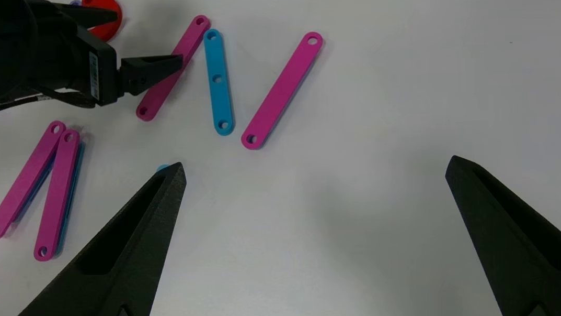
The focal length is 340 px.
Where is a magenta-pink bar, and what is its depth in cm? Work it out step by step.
Pixel: (70, 139)
Endpoints: (42, 260), (72, 130)
Apparent size = sqrt((72 - 42)**2 + (260 - 130)**2) = 133 px
True size ~ 12.9 cm
Distance from the camera = focal length * true size / apparent size = 340 * 12.9 / 133 = 33.0 cm
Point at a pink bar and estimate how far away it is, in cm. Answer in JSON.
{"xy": [9, 207], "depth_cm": 32.9}
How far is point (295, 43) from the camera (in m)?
0.340
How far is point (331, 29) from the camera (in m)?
0.339
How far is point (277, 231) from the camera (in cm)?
29.5
